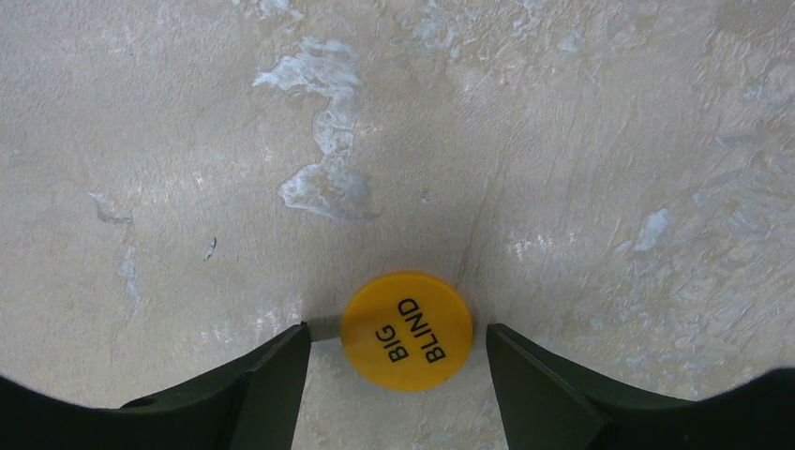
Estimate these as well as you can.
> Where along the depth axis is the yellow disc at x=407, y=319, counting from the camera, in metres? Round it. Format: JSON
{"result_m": 0.15}
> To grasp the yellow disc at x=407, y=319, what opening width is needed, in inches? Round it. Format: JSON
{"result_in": 2}
